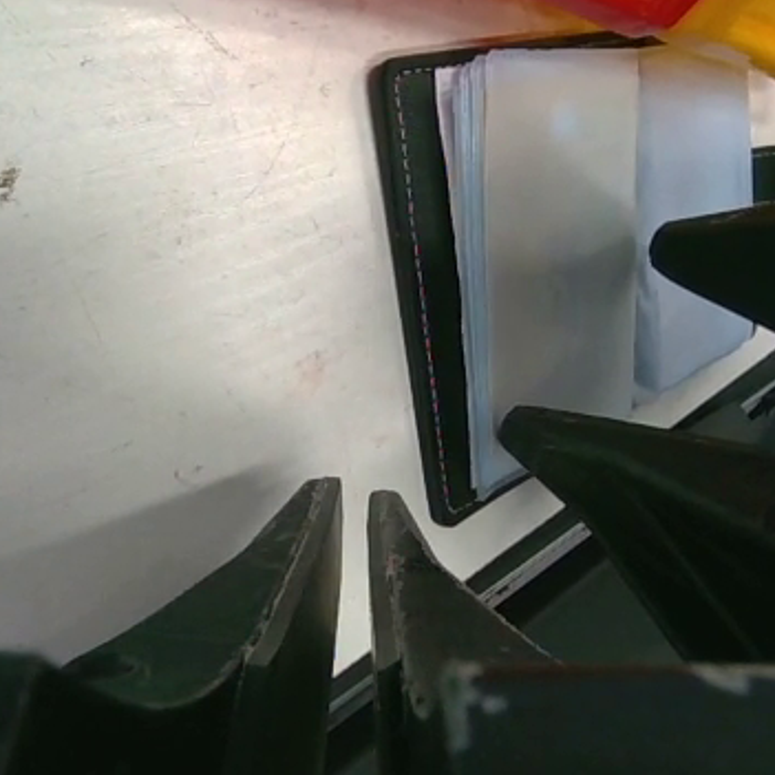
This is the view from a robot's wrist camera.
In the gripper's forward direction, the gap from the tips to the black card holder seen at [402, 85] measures 8 centimetres.
